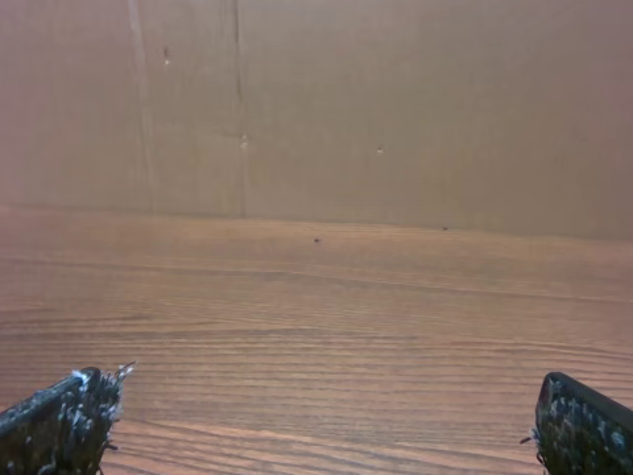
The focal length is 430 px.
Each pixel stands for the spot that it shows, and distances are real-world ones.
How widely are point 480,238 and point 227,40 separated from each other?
433 mm

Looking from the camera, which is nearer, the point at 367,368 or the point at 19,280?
the point at 367,368

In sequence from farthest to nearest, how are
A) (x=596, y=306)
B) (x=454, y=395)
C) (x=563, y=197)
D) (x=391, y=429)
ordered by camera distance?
1. (x=563, y=197)
2. (x=596, y=306)
3. (x=454, y=395)
4. (x=391, y=429)

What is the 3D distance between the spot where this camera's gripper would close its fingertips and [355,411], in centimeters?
25.0

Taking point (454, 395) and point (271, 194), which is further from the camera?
point (271, 194)

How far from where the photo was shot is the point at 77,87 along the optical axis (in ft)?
1.987

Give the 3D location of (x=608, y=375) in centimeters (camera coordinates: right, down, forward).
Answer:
(24.9, 11.8, 35.4)

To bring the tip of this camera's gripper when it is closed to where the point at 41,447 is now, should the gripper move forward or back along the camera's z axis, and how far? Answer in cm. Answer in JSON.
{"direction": "back", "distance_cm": 2.4}

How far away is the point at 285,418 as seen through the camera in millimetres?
316

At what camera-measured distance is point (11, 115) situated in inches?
24.96

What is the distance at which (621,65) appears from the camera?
508 millimetres

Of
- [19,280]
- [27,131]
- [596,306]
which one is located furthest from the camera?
[27,131]

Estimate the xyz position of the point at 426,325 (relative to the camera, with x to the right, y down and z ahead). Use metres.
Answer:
(0.109, 0.086, 0.417)

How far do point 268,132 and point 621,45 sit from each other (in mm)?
456

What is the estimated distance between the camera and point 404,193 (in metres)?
0.611

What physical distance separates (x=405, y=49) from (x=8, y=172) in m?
0.620

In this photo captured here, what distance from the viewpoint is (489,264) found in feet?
1.720

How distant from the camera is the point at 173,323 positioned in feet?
1.378

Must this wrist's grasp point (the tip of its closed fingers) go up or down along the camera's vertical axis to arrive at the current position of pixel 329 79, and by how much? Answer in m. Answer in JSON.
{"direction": "up", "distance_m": 0.241}

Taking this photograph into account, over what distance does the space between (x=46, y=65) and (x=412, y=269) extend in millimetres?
567

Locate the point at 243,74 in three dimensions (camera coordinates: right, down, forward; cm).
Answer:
(-9.7, -21.7, 57.1)

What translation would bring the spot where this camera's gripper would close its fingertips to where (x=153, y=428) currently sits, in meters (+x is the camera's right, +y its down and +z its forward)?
(-0.120, 0.102, 0.215)

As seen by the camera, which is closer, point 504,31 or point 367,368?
point 367,368

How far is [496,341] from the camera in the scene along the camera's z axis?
395mm

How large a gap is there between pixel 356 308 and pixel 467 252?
19.8cm

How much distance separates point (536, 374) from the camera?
0.356 m

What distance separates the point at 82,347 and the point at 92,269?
148 mm
